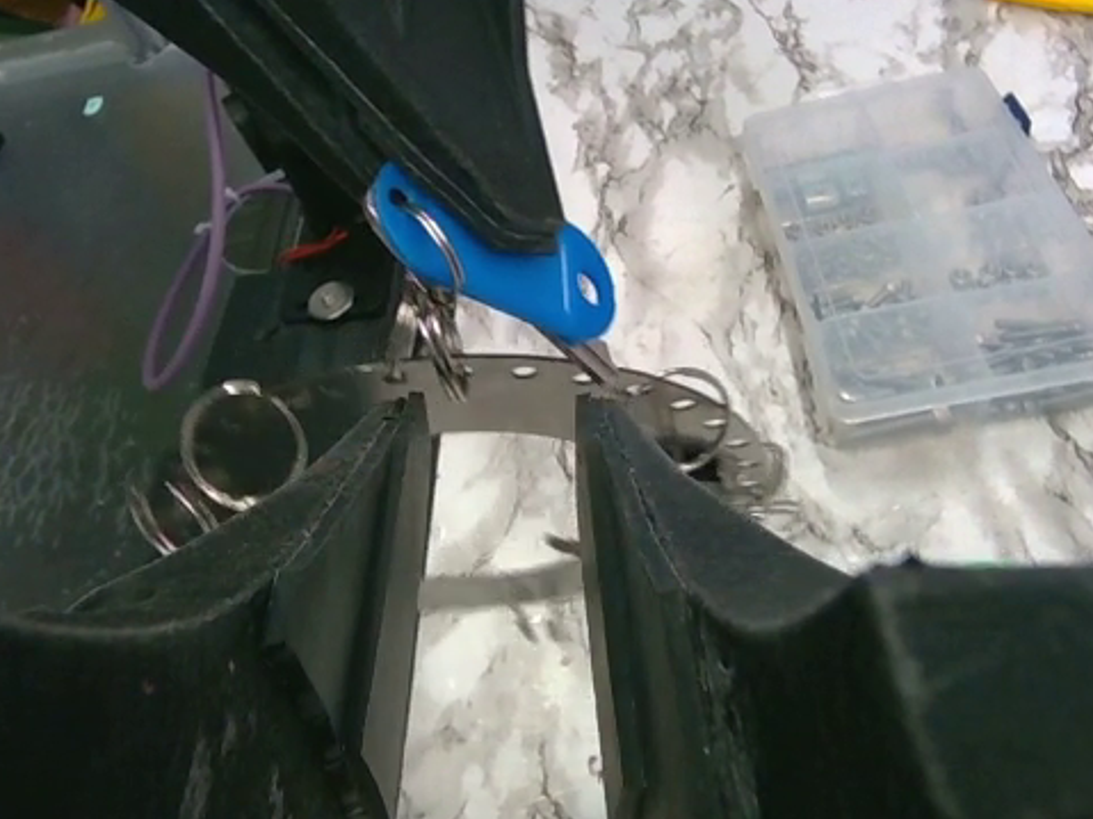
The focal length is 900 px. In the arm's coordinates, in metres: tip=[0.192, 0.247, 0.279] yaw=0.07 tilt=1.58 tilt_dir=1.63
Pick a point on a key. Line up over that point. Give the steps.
Key: at (494, 268)
Where the gripper would land: (668, 785)
Offset right in the picture ≈ 0.006 m (as if seen from straight overhead; perspective puts the point's pixel left of the landing spot)
Offset up in the picture ≈ 0.009 m
Picture right, in the arm's axes = (cos(yaw), sin(yaw)) = (cos(0.07), sin(0.07)) = (0.998, 0.070)
Picture up, in the arm's axes = (-sin(yaw), cos(yaw)) = (-0.070, 0.998)
Move = offset right × picture right + offset up × picture up = 0.006 × (0.998, 0.070) + 0.009 × (-0.070, 0.998) = (0.005, 0.009) m
New position = tip + move = (0.192, 0.247) + (0.005, 0.009) = (0.197, 0.256) m
Length of the move = √(0.005² + 0.009²) = 0.010 m
Lined up already (within 0.02 m)? 0.010 < 0.02, so yes
